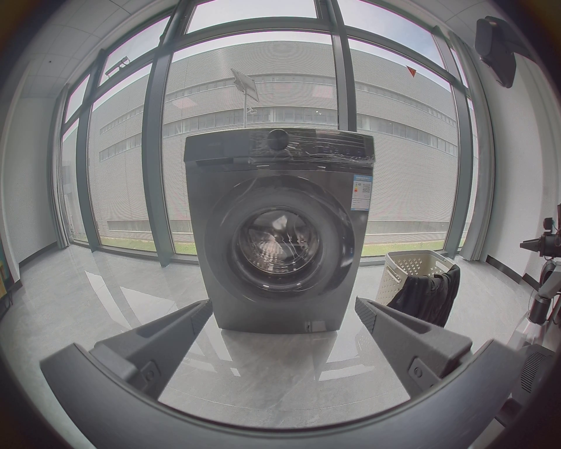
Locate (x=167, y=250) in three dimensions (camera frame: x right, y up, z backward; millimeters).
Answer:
(-1000, -228, -1154)

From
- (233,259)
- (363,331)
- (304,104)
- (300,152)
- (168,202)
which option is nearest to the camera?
(300,152)

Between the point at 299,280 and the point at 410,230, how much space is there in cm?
132.3

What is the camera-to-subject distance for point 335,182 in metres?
0.413

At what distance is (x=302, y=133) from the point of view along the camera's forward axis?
1.242 ft

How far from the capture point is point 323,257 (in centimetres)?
48.9

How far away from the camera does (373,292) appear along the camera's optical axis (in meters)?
0.862

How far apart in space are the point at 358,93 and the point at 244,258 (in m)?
1.333

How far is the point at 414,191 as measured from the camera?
3.435 ft

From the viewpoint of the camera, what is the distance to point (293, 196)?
425mm

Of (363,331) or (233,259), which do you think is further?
(363,331)

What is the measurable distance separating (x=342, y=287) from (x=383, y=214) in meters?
0.913

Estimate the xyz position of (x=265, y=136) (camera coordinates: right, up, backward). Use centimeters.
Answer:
(-3.9, 24.3, -38.0)

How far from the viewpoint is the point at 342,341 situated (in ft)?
1.847

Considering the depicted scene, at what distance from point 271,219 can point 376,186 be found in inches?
39.58

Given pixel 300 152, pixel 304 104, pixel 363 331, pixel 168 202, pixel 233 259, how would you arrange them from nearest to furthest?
pixel 300 152 → pixel 233 259 → pixel 363 331 → pixel 304 104 → pixel 168 202

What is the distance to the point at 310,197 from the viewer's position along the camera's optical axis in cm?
42.8

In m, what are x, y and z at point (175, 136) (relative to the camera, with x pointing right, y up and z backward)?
(-0.832, 0.698, -0.957)

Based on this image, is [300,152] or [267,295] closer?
[300,152]

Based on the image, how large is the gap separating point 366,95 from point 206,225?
136.6 centimetres

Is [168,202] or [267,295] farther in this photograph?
[168,202]

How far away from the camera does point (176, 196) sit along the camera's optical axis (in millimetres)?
1099

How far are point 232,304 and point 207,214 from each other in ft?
1.220
